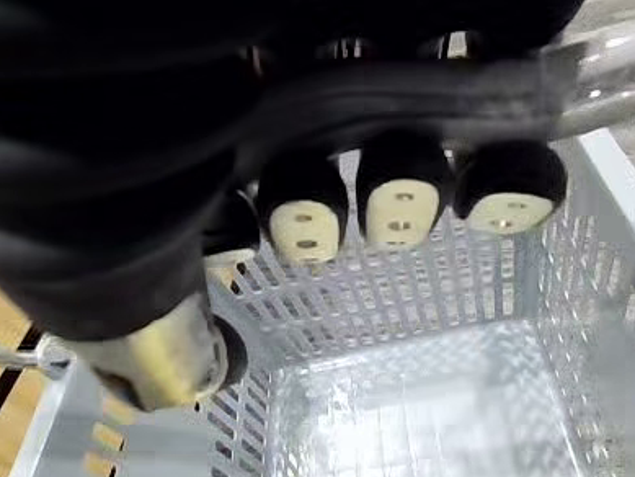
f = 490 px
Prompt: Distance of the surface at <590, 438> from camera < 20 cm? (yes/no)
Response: no

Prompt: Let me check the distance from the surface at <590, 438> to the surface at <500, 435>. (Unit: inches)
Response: 2.2

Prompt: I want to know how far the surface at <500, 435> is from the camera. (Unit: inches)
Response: 12.9

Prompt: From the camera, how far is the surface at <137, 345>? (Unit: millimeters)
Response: 75

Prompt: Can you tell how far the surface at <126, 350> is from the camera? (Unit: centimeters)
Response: 7.5

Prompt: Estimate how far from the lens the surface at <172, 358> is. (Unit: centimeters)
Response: 8.2

